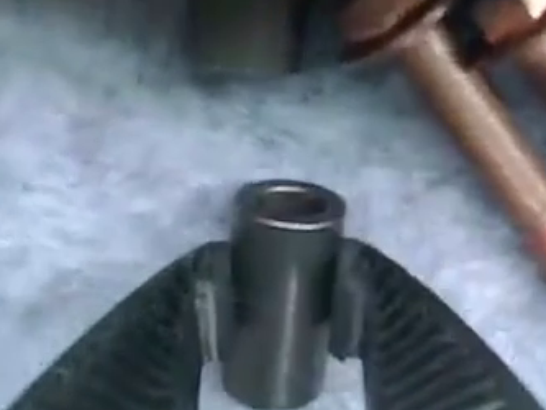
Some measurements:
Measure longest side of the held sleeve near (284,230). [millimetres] ~36 mm
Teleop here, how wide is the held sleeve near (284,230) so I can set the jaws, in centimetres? ~1.5 cm
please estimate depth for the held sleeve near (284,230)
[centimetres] ~10.6 cm
